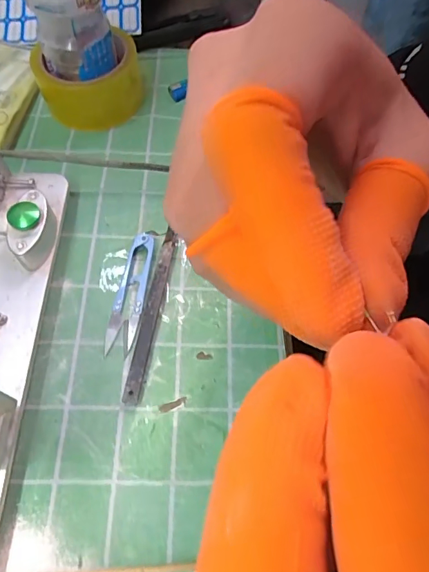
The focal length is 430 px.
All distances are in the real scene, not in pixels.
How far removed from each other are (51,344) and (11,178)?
0.496 ft

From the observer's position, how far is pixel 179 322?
0.335 metres

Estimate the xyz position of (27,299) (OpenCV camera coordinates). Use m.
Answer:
(-0.139, 0.010, 0.318)

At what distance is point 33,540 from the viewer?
0.875ft

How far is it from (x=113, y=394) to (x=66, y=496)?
0.230ft

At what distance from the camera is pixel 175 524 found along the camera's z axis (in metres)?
0.272

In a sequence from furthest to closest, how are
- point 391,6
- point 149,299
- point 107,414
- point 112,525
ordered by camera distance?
1. point 391,6
2. point 149,299
3. point 107,414
4. point 112,525

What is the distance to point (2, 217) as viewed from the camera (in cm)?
35.0

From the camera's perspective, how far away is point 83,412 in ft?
0.998

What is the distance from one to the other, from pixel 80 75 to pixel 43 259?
17.5cm

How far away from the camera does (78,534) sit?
0.879 ft

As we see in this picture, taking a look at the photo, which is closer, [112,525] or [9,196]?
[112,525]

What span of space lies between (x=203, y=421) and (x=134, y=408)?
5.0cm

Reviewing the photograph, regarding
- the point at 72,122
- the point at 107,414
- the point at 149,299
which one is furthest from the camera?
the point at 72,122

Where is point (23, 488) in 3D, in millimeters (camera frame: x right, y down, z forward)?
(-125, 133, 280)

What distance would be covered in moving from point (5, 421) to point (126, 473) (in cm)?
8.4

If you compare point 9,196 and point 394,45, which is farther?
point 394,45

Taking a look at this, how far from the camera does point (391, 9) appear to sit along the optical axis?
0.464 meters

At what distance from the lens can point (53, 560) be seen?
0.261 metres

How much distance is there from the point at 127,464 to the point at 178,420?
1.74 inches

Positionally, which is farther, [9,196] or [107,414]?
[9,196]

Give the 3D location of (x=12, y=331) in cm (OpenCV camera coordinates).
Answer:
(-14.4, 3.2, 30.5)

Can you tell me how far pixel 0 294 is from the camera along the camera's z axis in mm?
318
